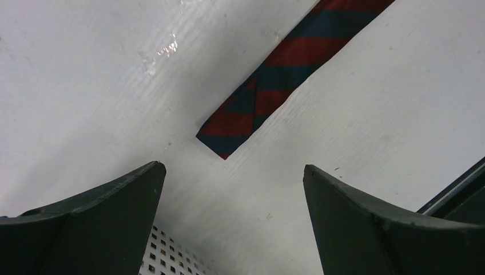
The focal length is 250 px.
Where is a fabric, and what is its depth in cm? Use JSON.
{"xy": [337, 18], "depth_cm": 19.5}
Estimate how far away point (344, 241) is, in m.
0.09
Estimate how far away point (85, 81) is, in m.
0.20
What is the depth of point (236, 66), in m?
0.20
